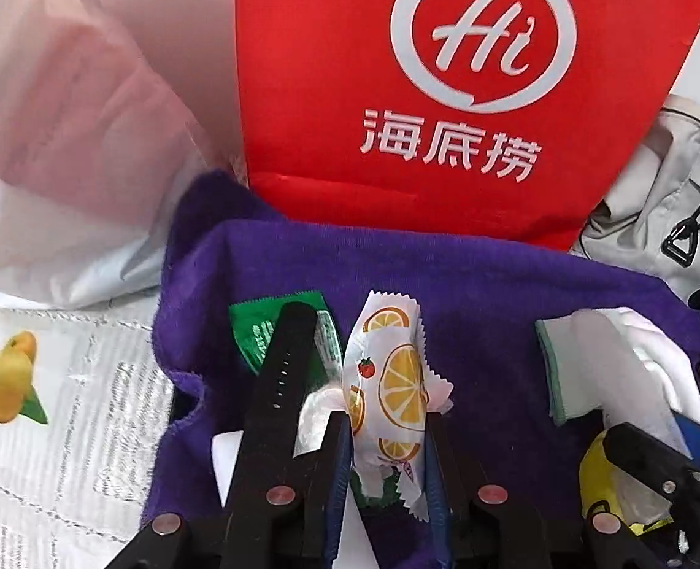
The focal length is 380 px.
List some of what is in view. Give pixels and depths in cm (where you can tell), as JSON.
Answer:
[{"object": "glove", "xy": [636, 356], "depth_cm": 16.4}, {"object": "lemon-printed package", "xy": [400, 386], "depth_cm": 11.0}, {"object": "green packet", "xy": [256, 331], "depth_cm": 19.3}, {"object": "purple towel", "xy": [483, 294], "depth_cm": 22.9}, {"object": "red Haidilao bag", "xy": [452, 55], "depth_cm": 14.5}, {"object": "white plastic bag", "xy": [53, 116]}]

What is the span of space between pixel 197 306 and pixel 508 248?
18.3 centimetres

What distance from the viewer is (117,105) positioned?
138 millimetres

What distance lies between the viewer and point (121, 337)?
19.6cm

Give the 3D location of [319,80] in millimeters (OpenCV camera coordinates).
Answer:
(-16, -99, 163)

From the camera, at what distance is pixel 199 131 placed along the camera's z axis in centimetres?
19.8

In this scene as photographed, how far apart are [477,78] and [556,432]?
0.637 ft

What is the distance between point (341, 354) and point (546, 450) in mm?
128

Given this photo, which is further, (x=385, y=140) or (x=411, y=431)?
(x=385, y=140)

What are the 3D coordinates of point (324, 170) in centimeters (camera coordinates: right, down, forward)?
(-1.5, -6.5, 20.9)

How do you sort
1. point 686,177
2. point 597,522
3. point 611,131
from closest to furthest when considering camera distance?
point 597,522
point 611,131
point 686,177

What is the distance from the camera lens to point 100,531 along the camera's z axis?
0.427 feet

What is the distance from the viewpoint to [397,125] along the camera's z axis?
7.04 inches

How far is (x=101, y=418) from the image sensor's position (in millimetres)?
167

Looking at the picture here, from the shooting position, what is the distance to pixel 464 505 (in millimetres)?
68

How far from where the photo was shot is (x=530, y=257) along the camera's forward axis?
22.2cm

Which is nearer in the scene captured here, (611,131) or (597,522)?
(597,522)

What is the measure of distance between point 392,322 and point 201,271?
11.7 centimetres
